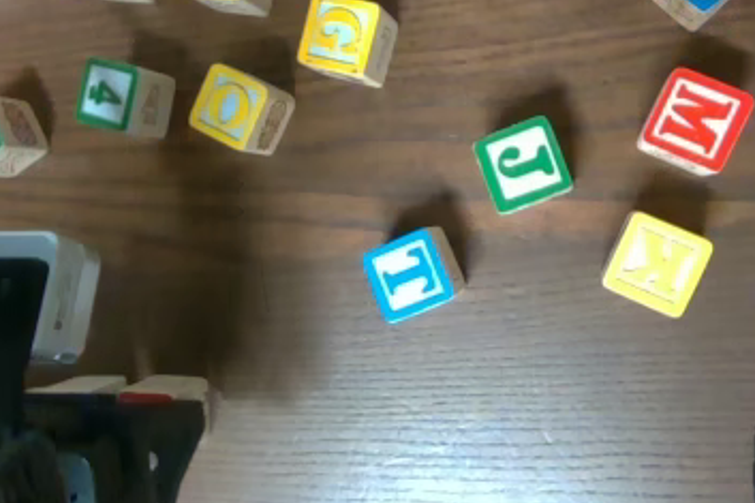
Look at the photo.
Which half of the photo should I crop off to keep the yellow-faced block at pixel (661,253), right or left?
left
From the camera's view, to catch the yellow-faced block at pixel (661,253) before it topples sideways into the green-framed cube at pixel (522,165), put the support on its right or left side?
left
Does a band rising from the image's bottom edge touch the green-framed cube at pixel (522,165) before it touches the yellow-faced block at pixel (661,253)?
no
